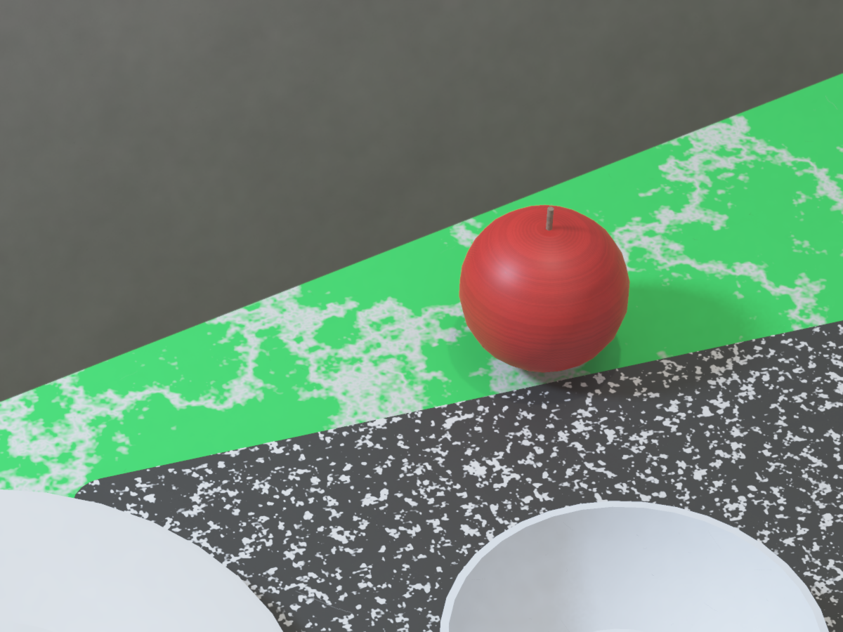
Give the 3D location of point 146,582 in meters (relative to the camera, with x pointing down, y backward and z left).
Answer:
(0.098, -1.004, 0.101)

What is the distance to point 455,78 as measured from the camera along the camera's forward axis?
165.6cm

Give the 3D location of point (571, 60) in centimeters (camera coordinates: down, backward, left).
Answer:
(-15.9, -170.5, -9.3)

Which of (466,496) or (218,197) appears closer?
(466,496)

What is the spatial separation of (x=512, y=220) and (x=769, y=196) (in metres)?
0.165

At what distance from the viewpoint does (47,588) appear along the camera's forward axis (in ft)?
3.302

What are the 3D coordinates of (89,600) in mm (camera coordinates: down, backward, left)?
(104, -1003, 121)

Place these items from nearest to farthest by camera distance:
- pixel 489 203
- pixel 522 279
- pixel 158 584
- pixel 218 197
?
pixel 158 584
pixel 522 279
pixel 218 197
pixel 489 203

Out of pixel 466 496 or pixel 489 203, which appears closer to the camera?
pixel 466 496

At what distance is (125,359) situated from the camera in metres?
1.116

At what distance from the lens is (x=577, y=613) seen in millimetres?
1005

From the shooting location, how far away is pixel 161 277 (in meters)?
1.616

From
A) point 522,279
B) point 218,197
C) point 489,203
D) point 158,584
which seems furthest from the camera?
point 489,203

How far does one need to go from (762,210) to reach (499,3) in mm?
472

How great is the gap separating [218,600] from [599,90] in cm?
80.4

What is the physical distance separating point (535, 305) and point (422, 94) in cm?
59.1

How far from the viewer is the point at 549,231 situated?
1.084 meters

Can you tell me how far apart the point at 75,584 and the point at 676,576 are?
0.221 metres

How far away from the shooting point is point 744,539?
99.4 centimetres

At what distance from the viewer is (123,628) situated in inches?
39.15

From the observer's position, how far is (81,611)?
1001 mm

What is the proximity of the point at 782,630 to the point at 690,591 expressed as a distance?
4.0 cm

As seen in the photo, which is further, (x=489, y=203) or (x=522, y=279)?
(x=489, y=203)
